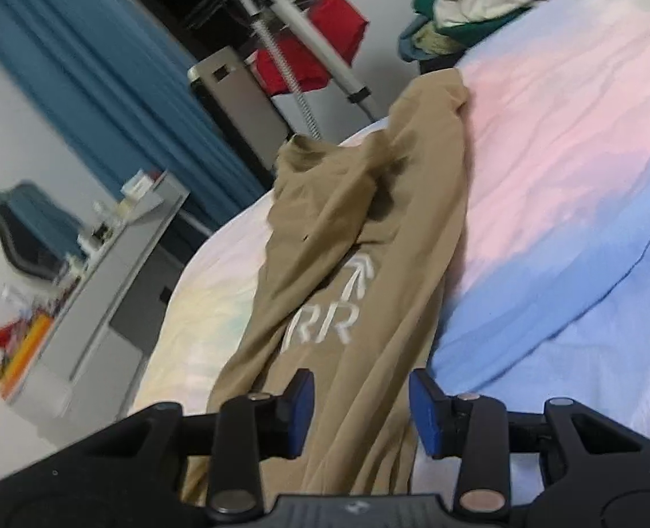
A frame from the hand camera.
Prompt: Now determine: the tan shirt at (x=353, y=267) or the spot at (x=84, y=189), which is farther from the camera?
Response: The spot at (x=84, y=189).

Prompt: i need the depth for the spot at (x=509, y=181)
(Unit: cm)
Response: 30.3 cm.

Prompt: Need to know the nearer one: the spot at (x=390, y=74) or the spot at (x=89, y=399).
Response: The spot at (x=89, y=399).

